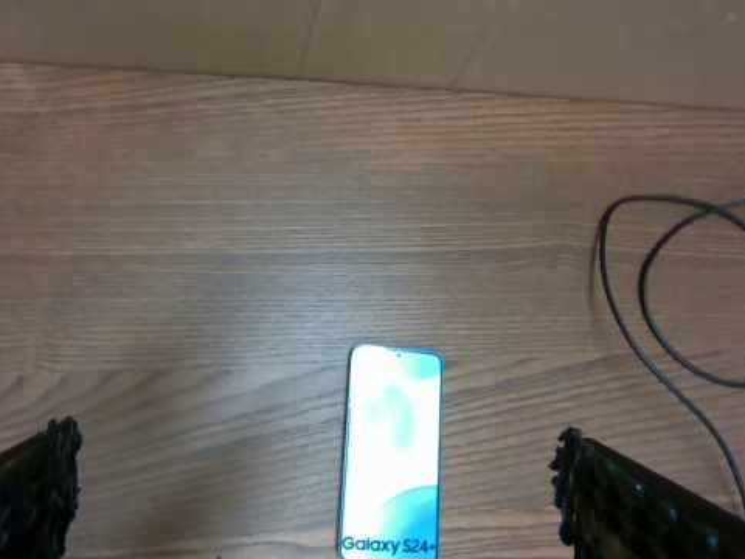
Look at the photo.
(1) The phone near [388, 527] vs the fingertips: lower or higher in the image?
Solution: lower
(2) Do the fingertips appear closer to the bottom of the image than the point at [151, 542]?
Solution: no
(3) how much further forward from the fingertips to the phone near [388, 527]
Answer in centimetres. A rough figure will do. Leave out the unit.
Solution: 18
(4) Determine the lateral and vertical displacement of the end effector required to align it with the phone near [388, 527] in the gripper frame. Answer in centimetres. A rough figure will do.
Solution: 5 right; 26 down
